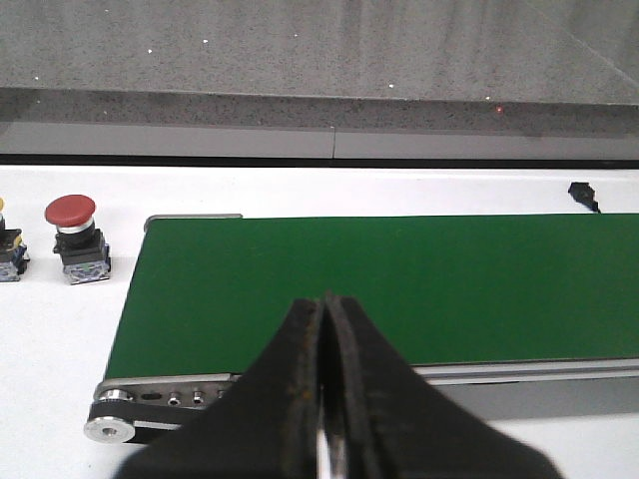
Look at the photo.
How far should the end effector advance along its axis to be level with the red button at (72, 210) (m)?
0.29 meters
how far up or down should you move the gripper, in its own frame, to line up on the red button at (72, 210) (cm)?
down by 6 centimeters
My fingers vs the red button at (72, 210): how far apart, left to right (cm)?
left by 20 centimeters
